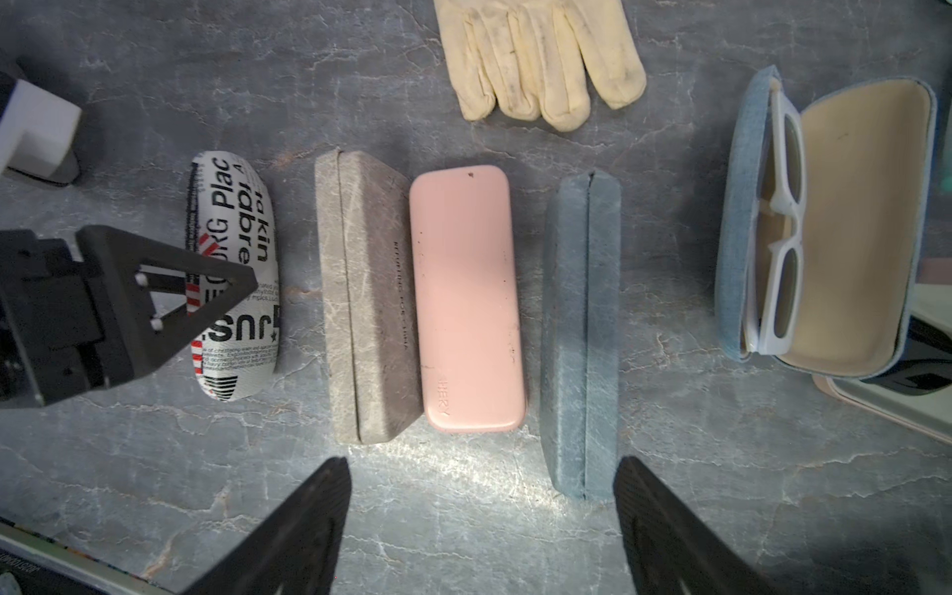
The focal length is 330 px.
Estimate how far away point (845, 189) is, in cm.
20.3
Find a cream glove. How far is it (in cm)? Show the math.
Position in the image: (517, 46)
Edge pixels: (447, 65), (641, 65)
Apparent size = 641 - 447 = 194 px
Actual size: about 13.8 cm
Distance = focal length * actual size / apparent size = 330 * 13.8 / 194 = 23.5 cm
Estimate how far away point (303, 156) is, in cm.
27.0
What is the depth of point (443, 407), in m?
0.220
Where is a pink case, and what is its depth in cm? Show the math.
Position in the image: (461, 217)
Edge pixels: (416, 304), (516, 296)
Apparent size = sqrt((516 - 416)^2 + (304 - 296)^2) = 100 px
Actual size: about 6.7 cm
Distance = focal length * actual size / apparent size = 330 * 6.7 / 100 = 22.1 cm
